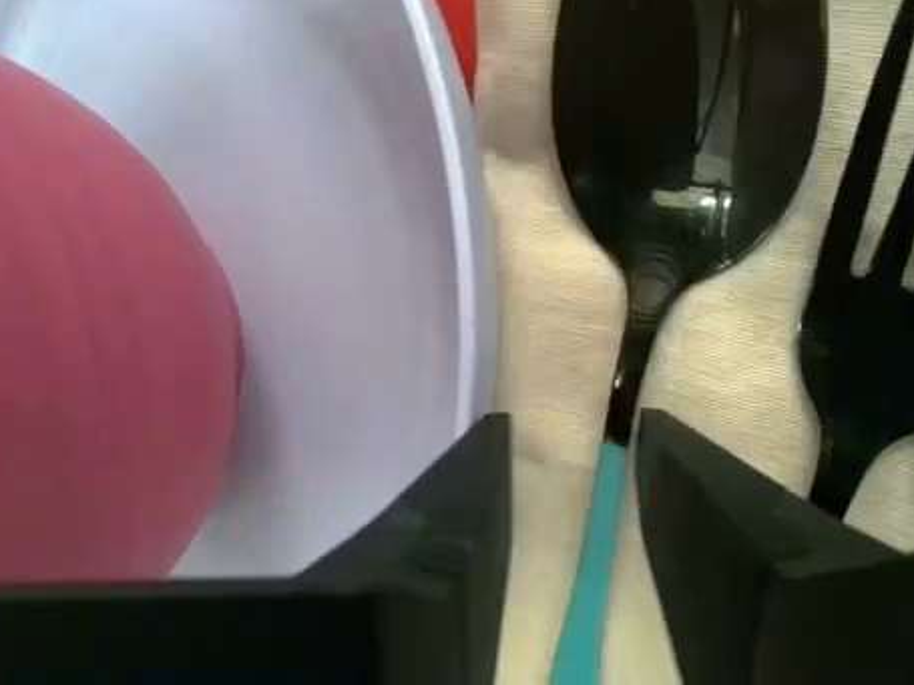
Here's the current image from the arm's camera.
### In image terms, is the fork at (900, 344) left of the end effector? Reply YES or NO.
NO

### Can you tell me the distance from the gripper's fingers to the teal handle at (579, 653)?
1.9 inches away.

